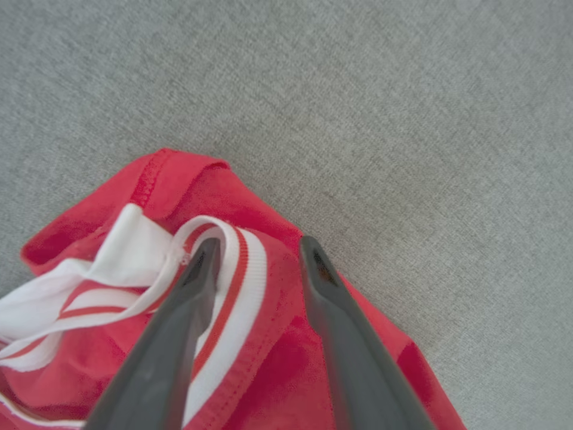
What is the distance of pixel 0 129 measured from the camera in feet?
0.34

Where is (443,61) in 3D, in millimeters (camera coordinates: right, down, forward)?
(64, -62, 125)

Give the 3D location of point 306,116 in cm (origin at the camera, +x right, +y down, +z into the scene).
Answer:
(0.8, -4.0, 12.1)

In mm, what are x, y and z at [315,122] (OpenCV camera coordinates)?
(12, -38, 122)

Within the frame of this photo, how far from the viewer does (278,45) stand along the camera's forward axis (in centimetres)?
11.2

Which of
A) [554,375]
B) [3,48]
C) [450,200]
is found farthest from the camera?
[554,375]

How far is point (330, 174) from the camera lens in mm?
130

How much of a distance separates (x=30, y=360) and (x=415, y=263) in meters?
0.19

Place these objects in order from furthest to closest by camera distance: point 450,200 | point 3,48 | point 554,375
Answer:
1. point 554,375
2. point 450,200
3. point 3,48

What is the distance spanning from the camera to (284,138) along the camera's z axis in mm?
122

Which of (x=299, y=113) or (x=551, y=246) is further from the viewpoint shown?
(x=551, y=246)

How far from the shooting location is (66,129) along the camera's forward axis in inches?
4.25

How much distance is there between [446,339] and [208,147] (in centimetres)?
16.9

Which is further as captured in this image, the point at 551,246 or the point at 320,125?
the point at 551,246

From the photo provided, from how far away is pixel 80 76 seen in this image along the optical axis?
0.10m

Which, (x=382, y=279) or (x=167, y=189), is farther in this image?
(x=382, y=279)

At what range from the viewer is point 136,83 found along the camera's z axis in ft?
0.35

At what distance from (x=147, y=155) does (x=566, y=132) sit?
191 mm

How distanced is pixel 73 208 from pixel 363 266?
0.13 m

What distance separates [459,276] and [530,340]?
0.08m

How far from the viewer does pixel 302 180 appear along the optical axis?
128 millimetres

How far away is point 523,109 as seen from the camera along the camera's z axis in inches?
5.39

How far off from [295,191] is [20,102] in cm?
11.1
